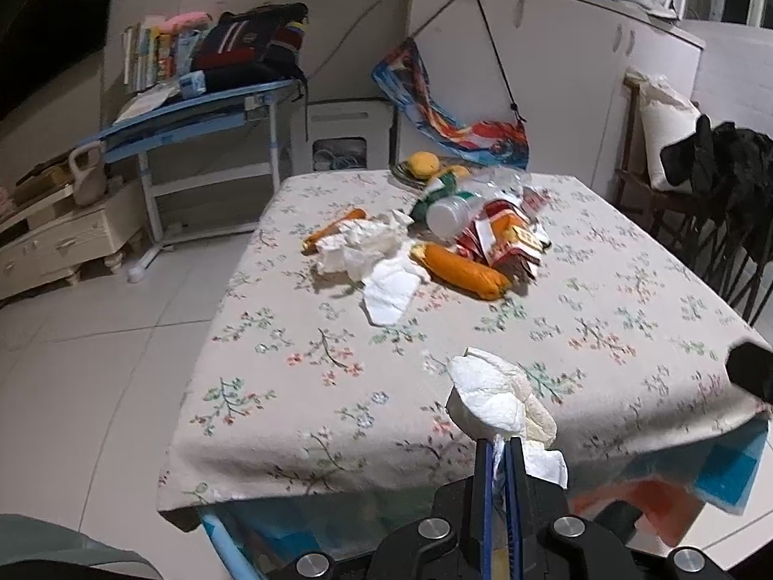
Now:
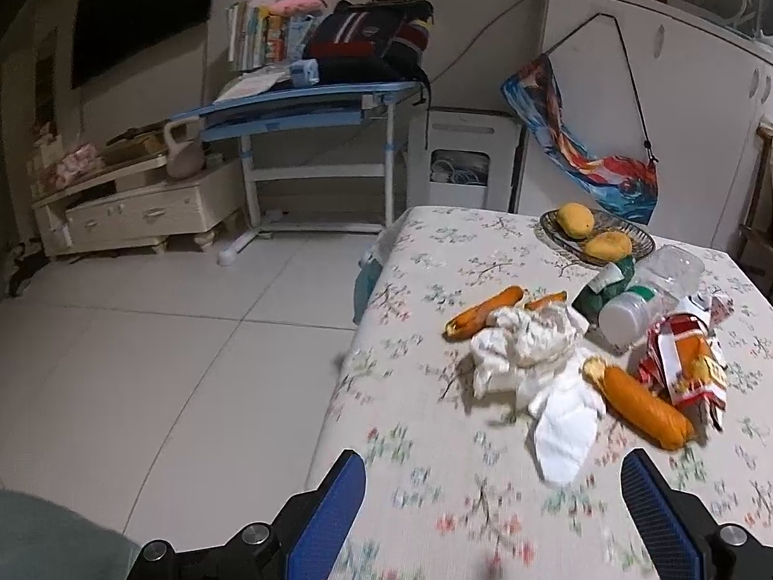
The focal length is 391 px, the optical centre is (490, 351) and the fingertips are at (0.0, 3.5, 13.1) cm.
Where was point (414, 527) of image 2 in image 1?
[270, 364]
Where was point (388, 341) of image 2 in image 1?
[260, 262]
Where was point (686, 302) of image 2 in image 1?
[499, 194]
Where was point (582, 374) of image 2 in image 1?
[410, 256]
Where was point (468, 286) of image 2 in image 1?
[325, 220]
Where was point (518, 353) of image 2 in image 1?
[350, 242]
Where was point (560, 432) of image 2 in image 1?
[383, 289]
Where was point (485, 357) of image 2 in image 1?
[324, 247]
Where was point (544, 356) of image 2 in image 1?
[371, 241]
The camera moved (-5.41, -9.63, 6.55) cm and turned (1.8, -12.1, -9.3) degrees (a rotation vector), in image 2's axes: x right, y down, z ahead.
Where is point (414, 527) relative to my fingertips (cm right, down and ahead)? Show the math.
Match in image 1: (270, 364)
Lens distortion: too large to triangulate
Depth by eye ~ 18.8 cm
Right of the camera ~ -4.0 cm
Down from the camera ~ 9.2 cm
From the fingertips = (right, down, depth) - fingertips = (-4.0, 9.2, 18.8) - (0.0, 3.5, 13.1) = (-4.0, 5.7, 5.7) cm
Would the fingertips close on that exact spot? no
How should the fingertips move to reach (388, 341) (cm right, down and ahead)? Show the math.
Match in image 1: (260, 262)
Lens distortion: too large to triangulate
Depth by eye ~ 29.6 cm
Right of the camera ~ -7.9 cm
Down from the camera ~ -0.8 cm
From the fingertips = (right, down, depth) - fingertips = (-7.9, -0.8, 29.6) - (0.0, 3.5, 13.1) = (-7.9, -4.3, 16.5) cm
Would the fingertips close on that exact spot? no
